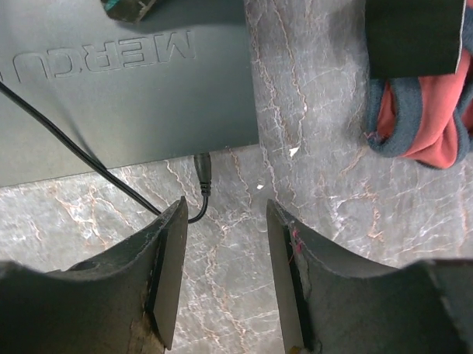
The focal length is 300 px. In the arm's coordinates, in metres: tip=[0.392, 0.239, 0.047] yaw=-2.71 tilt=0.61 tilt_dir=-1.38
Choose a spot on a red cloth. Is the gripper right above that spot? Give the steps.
Red cloth: at (435, 147)
Where the gripper would land: (218, 188)
Offset right in the image ≈ 0.114 m
Offset up in the image ≈ 0.027 m
Image right, in the arm's axes = (cos(yaw), sin(yaw)) = (cos(-2.71), sin(-2.71)) = (-0.908, -0.418)
Image up, in the arm's axes = (-sin(yaw), cos(yaw)) = (0.418, -0.908)
Move = offset right × image right + offset up × image up = 0.114 × (-0.908, -0.418) + 0.027 × (0.418, -0.908) = (-0.092, -0.072) m
Target = tip + move = (0.392, 0.239) + (-0.092, -0.072) = (0.300, 0.167) m
Distance to move = √((-0.092)² + (-0.072)²) = 0.117 m
Lined up (within 0.02 m)? 0.117 ≥ 0.02, so no
